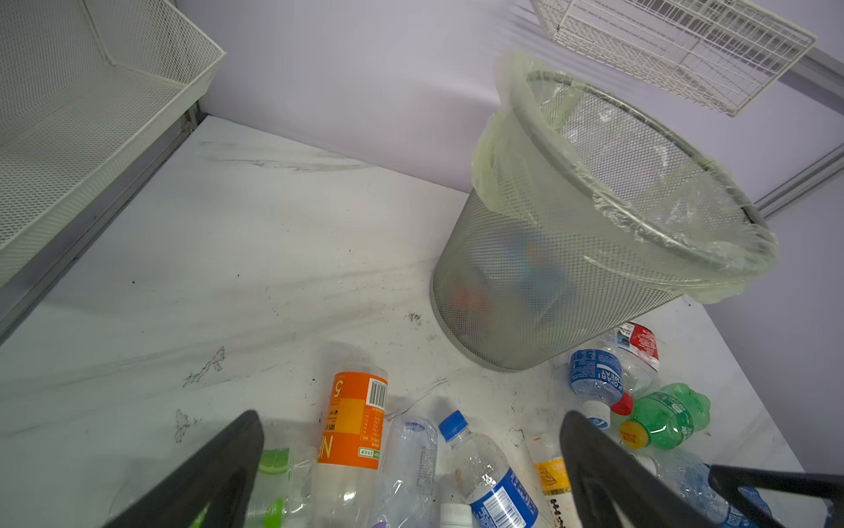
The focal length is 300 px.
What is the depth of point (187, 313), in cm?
34.6
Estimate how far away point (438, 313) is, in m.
0.44
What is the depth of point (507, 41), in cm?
46.8
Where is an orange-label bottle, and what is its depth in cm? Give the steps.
Pixel: (350, 446)
Endpoints: (327, 416), (383, 422)
Span in the image = sqrt((383 - 327)**2 + (422 - 416)**2) = 56 px
Physical span ~ 5.4 cm
Depth = focal length * physical span / span in the image = 300 * 5.4 / 56 = 28.9 cm
